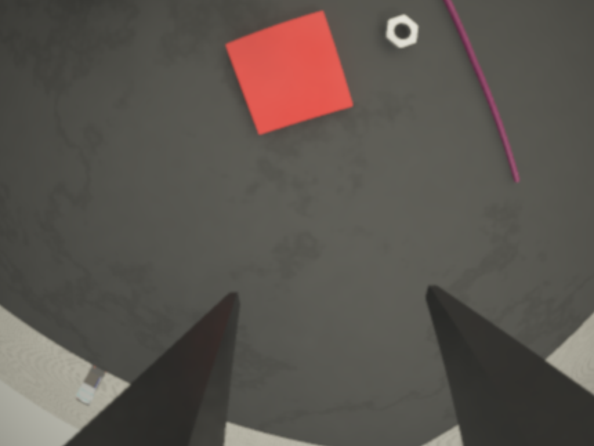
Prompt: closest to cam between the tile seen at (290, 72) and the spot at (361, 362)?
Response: tile seen at (290, 72)

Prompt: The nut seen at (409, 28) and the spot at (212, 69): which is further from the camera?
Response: spot at (212, 69)

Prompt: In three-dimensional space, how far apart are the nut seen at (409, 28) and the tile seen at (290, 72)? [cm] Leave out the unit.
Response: 7.0

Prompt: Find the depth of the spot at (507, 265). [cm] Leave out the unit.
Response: 22.7

